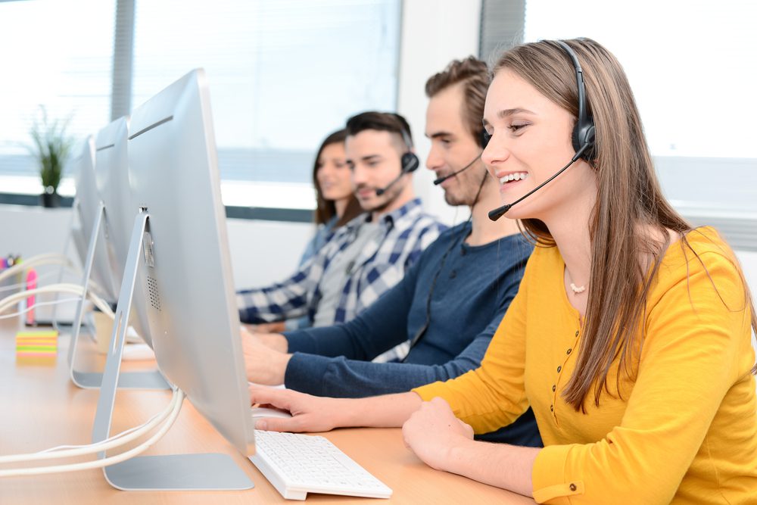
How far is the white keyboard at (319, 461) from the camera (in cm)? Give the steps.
Opposite edges: (255, 431), (391, 495)
True size parallel to the image plane ~ 18.1 cm
Size in the image = sqrt((391 - 255)**2 + (495 - 431)**2) = 150 px
Focal length ~ 750 px
Distance from the camera = focal length * true size / size in the image = 750 * 18.1 / 150 = 90.5 cm
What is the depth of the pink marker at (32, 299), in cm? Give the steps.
Opposite edges: (31, 268), (31, 326)
True size parallel to the image plane ~ 16.7 cm
Size in the image = 326 - 268 = 58 px
Distance from the camera = focal length * true size / size in the image = 750 * 16.7 / 58 = 215.9 cm
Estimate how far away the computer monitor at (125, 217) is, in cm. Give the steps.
Opposite edges: (120, 117), (144, 340)
True size parallel to the image plane ~ 37.0 cm
Size in the image = sqrt((144 - 120)**2 + (340 - 117)**2) = 224 px
Distance from the camera = focal length * true size / size in the image = 750 * 37.0 / 224 = 123.9 cm
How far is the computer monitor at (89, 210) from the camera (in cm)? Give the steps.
Opposite edges: (86, 140), (109, 303)
True size parallel to the image plane ~ 36.5 cm
Size in the image = sqrt((109 - 86)**2 + (303 - 140)**2) = 165 px
Distance from the camera = focal length * true size / size in the image = 750 * 36.5 / 165 = 165.9 cm
